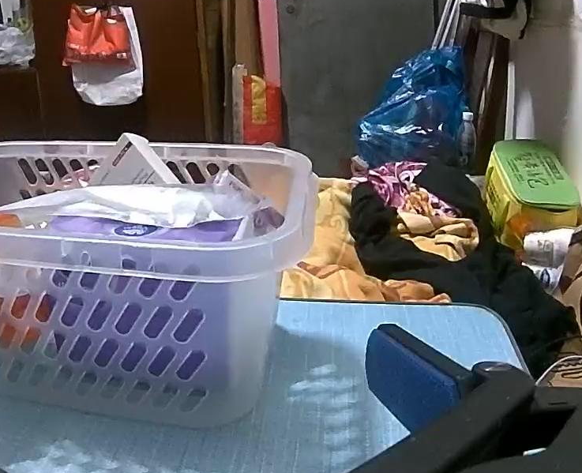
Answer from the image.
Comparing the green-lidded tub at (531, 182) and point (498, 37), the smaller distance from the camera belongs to the green-lidded tub at (531, 182).
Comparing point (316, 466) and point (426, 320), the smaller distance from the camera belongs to point (316, 466).
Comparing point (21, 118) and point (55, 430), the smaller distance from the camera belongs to point (55, 430).
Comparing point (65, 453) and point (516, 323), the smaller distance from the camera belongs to point (65, 453).
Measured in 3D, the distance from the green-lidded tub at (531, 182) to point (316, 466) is 1.002 metres.
